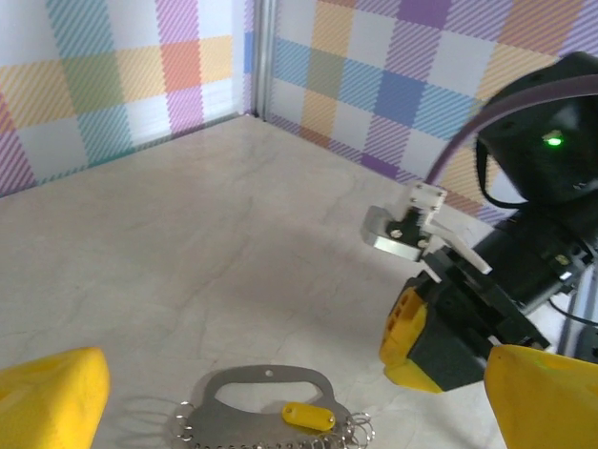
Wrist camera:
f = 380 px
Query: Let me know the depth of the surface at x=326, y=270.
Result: roughly 19.8 in
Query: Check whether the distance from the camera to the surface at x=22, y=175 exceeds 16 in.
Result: yep
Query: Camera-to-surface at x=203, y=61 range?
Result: roughly 29.8 in
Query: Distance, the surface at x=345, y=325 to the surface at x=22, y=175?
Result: roughly 21.3 in
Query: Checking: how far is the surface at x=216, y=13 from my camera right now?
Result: roughly 28.8 in
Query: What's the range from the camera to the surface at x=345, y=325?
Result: roughly 17.1 in
